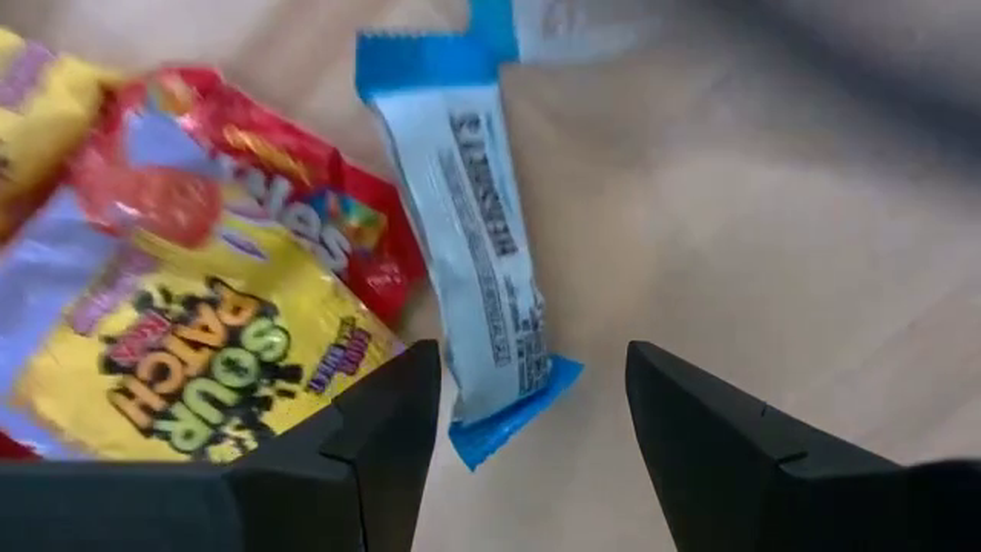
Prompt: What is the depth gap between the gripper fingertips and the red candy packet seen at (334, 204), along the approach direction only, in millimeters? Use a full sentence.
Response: The remaining forward travel before the fingers are even with the red candy packet seen at (334, 204) is 11 mm.

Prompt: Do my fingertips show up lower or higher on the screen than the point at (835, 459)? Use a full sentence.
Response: The fingertips are higher in the image.

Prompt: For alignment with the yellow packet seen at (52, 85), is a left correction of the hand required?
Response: yes

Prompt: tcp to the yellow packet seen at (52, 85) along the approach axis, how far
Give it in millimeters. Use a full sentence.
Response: Looking down the gripper's axis, the fingertips are behind the yellow packet seen at (52, 85) by 15 mm.

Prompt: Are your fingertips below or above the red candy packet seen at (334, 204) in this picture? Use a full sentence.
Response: In the picture, the fingertips are below the red candy packet seen at (334, 204).

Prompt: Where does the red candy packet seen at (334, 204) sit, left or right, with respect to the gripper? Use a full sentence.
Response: The red candy packet seen at (334, 204) is positioned to the gripper's left.

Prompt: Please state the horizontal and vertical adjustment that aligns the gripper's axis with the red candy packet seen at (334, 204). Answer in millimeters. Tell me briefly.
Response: It's 45 mm to the left and 34 mm up.

